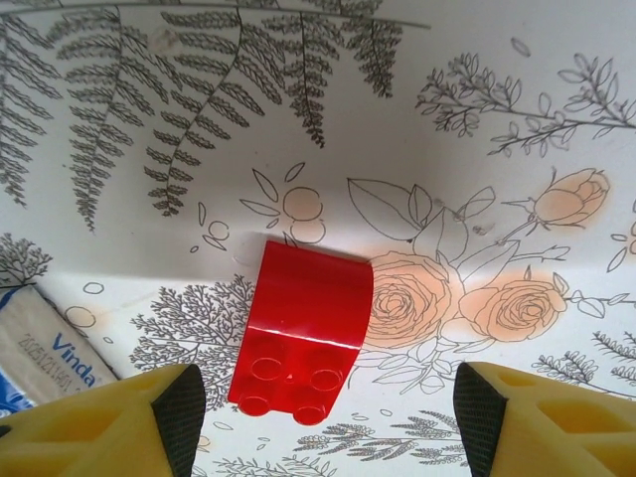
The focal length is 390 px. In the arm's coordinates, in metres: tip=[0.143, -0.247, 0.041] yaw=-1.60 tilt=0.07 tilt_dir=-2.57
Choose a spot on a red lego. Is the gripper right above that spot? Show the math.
Red lego: pixel (301, 344)
Going straight down, the gripper lands at: (326, 343)
Offset right in the image ≈ -0.007 m
Offset up in the image ≈ 0.000 m
Image right, in the arm's axes = (cos(yaw), sin(yaw)) = (cos(-1.60), sin(-1.60)) = (-0.029, -1.000)
Image up, in the arm's axes = (-sin(yaw), cos(yaw)) = (1.000, -0.029)
Move = offset right × image right + offset up × image up = -0.007 × (-0.029, -1.000) + 0.000 × (1.000, -0.029) = (0.000, 0.007) m
New position = tip + move = (0.143, -0.247) + (0.000, 0.007) = (0.143, -0.240) m
Length of the move = √(0.000² + 0.007²) = 0.007 m
Lined up (within 0.02 m)? 0.007 < 0.02, so yes
